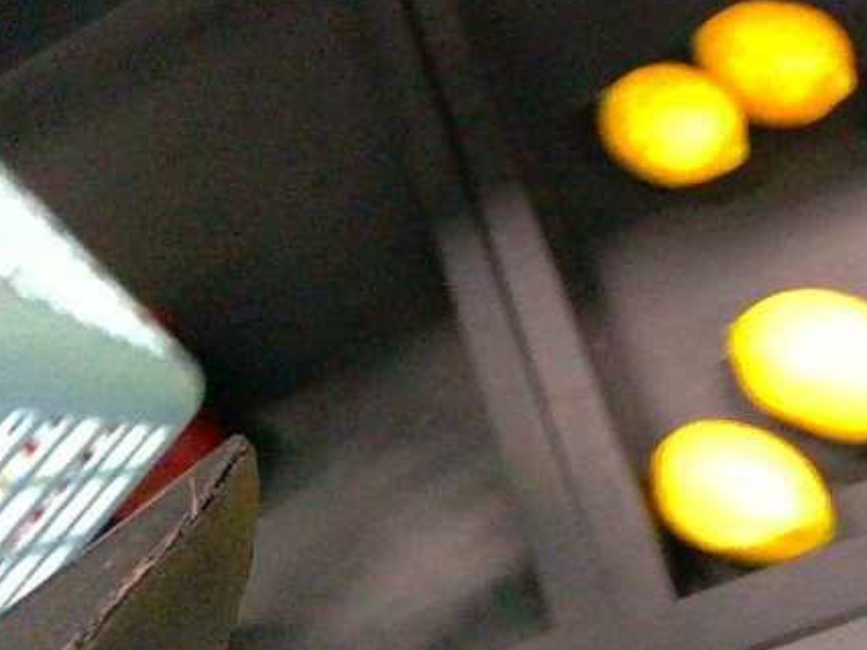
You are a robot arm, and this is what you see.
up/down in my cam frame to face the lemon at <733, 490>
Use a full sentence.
In this camera frame, the fingers aim at the lemon at <733, 490> once they move down.
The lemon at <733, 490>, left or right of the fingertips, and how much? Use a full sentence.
With respect to the gripper tips, the lateral displacement of the lemon at <733, 490> is 7.5 centimeters to the right.
